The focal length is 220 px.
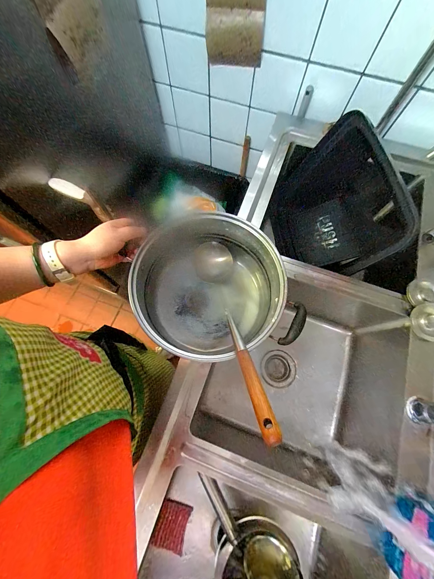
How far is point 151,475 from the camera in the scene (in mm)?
423

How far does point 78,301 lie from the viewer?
1249mm

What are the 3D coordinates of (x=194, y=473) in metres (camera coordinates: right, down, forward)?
(-0.064, 0.526, 0.636)

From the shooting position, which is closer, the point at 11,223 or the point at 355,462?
the point at 355,462

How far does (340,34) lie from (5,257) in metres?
0.899

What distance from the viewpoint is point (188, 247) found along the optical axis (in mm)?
508

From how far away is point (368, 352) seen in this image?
686mm

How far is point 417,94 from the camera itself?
1.979 feet

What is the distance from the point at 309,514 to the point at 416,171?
0.905 m

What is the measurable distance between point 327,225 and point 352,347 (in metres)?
0.418

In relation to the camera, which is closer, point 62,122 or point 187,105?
point 62,122

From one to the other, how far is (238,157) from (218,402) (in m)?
1.007

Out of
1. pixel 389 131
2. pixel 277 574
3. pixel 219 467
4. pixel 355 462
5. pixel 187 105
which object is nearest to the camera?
pixel 355 462

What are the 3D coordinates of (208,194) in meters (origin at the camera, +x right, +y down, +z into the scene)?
(-0.038, -0.448, 1.050)

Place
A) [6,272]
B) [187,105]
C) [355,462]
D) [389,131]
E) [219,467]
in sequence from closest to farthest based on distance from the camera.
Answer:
[6,272], [355,462], [219,467], [389,131], [187,105]

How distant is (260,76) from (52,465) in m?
0.968

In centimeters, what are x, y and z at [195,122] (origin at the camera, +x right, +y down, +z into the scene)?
(-9.9, -77.4, 103.7)

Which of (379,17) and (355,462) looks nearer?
(355,462)

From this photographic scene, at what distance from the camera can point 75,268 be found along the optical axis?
342mm

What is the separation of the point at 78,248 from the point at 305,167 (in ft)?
2.419

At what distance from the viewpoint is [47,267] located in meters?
0.322

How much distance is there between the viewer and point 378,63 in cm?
61.0

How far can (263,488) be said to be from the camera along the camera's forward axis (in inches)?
16.44
